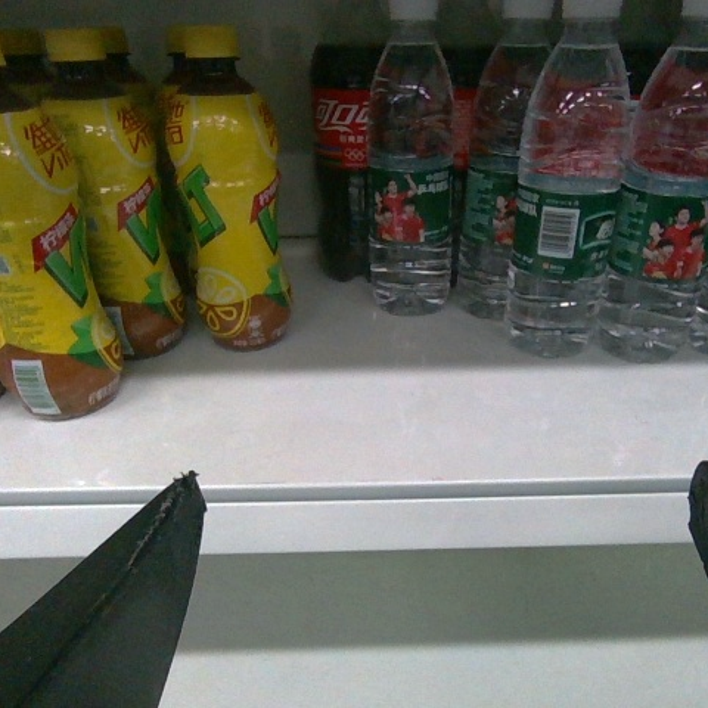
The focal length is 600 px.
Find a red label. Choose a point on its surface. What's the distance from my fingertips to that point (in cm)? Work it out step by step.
Where the fingertips would meet: pixel (442, 503), depth ≈ 10.0 cm
Red label: pixel (341, 109), depth ≈ 43.8 cm
Ahead = object depth - fingertip depth = 43.8 - 10.0 = 33.8 cm
Right of the fingertips ≈ -4.6 cm
Down from the fingertips ≈ -21.6 cm
Straight-line distance = sqrt(ahead^2 + right^2 + down^2) = sqrt(33.8^2 + (-4.6)^2 + (-21.6)^2) = 40.4 cm
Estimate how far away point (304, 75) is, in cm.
50.7
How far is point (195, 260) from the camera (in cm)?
40.1
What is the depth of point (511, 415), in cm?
35.2
